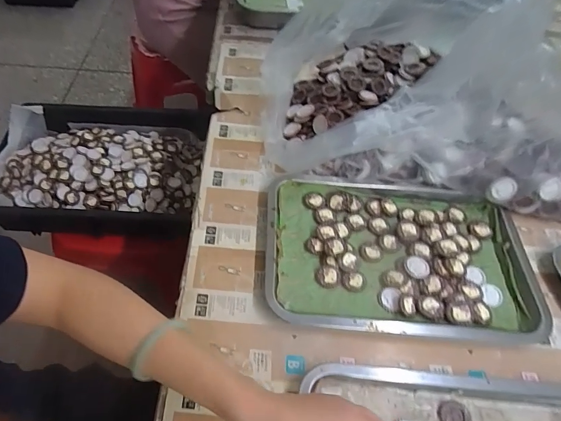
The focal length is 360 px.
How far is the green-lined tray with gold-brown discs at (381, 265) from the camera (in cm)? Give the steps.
Edge pixels: (264, 265), (542, 290)
True span ≈ 33.9 cm
Apparent span = sqrt((542 - 264)^2 + (290 - 265)^2) = 279 px
Depth = focal length * true span / apparent span = 360 * 33.9 / 279 = 43.7 cm
